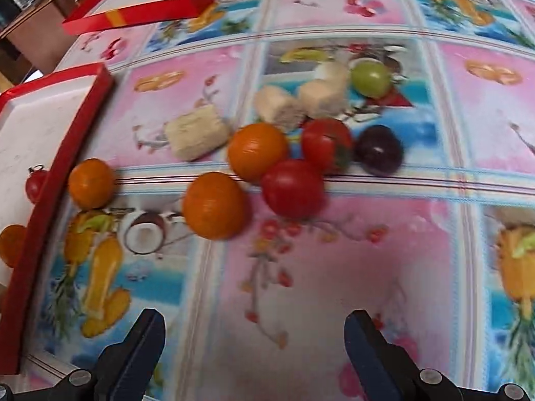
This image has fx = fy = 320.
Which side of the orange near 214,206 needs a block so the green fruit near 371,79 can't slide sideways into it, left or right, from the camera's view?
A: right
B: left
A: right
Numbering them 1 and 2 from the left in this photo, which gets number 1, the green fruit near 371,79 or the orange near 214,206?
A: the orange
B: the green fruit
A: the orange
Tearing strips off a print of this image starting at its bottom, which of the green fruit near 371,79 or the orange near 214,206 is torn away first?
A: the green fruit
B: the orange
B: the orange
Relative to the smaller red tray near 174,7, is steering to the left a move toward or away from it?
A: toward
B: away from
A: toward
